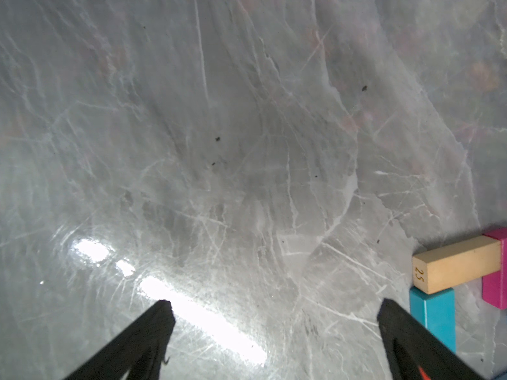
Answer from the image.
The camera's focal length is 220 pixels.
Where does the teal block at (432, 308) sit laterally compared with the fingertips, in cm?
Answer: 11.8 cm to the right
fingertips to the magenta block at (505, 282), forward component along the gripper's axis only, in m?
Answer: 0.067 m
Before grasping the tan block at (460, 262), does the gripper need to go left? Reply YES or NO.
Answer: NO
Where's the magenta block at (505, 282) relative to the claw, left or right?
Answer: Right
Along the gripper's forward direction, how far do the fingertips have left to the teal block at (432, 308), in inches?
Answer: 1.9 in
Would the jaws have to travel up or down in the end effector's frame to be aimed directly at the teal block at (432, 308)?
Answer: Down
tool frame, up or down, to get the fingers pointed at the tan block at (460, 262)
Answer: Down
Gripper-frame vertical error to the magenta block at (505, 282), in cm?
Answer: 6.2 cm down
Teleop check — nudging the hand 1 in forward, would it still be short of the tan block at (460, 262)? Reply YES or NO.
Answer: YES
